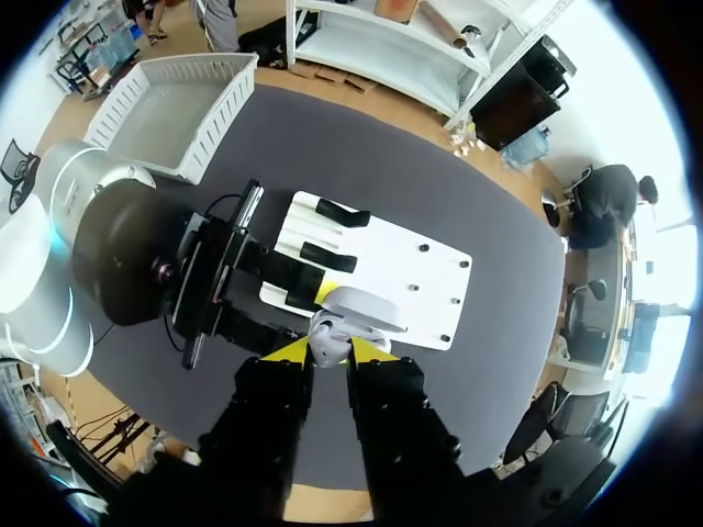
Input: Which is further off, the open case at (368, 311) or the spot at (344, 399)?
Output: the spot at (344, 399)
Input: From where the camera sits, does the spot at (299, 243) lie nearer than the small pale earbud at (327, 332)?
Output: nope
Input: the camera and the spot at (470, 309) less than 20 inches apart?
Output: yep
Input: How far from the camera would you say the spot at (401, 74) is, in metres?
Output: roughly 1.099 metres
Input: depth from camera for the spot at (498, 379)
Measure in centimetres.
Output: roughly 33.6 centimetres
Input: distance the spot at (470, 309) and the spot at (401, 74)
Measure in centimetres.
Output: roughly 147.4 centimetres
